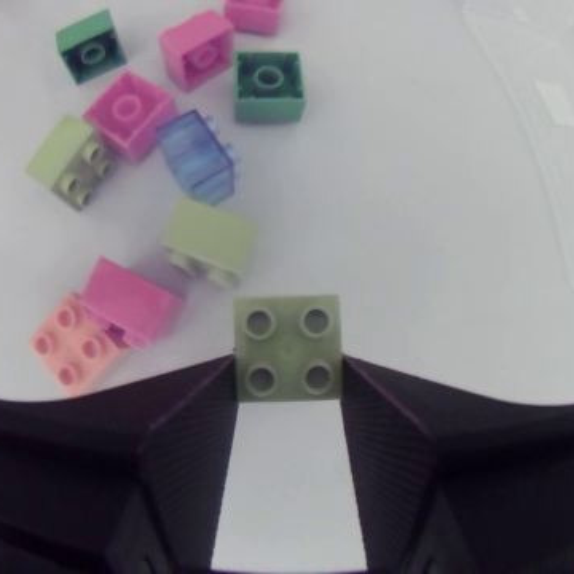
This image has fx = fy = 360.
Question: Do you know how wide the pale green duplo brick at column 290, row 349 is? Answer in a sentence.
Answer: Side to side, the width of the pale green duplo brick at column 290, row 349 is about 3.0 cm.

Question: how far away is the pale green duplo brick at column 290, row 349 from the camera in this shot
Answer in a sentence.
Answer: The pale green duplo brick at column 290, row 349 has a depth from the camera of 10.0 cm.

